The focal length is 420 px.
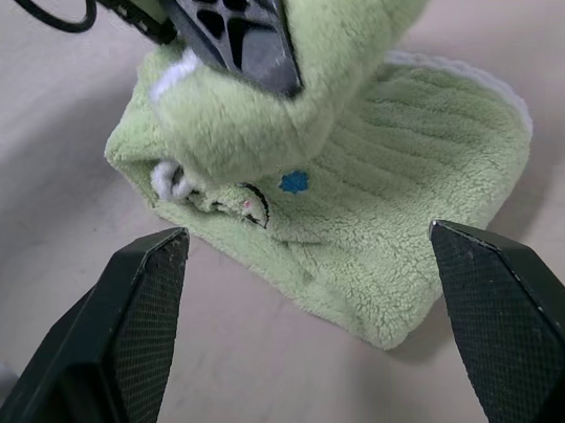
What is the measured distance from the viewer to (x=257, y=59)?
102mm

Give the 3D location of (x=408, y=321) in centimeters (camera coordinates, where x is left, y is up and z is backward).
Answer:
(-4.0, -3.6, -13.4)

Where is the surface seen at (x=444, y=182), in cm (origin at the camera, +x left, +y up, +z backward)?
(-5.9, 1.0, -15.2)

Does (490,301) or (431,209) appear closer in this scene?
(490,301)

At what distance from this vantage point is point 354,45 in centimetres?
10.5

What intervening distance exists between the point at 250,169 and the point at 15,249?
0.149 metres

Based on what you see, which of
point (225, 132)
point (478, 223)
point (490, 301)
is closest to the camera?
point (490, 301)

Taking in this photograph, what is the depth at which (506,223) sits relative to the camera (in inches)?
6.29

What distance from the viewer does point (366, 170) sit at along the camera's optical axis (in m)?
0.162

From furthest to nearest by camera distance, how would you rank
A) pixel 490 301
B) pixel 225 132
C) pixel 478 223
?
pixel 478 223 → pixel 225 132 → pixel 490 301

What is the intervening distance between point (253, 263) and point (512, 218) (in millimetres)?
102

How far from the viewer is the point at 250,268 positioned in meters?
0.169

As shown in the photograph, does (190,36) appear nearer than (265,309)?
Yes

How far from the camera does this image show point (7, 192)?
21.9cm

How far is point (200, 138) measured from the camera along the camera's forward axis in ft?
0.347

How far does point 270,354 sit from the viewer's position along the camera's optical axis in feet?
0.489

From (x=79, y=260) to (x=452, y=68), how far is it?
0.184m

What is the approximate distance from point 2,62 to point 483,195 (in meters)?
0.334

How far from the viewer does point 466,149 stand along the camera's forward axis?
0.519 feet

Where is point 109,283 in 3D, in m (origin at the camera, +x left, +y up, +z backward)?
(0.029, -0.012, -0.069)

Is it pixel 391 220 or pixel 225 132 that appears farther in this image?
pixel 391 220

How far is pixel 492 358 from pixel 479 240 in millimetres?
22

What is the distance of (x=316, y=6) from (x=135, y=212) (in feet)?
0.433
